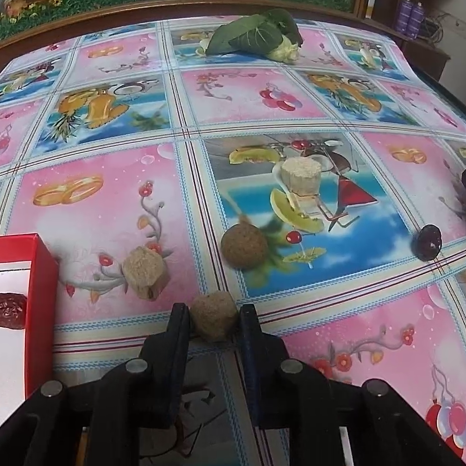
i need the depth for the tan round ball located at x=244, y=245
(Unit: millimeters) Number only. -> 130
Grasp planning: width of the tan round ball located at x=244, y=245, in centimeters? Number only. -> 2.2
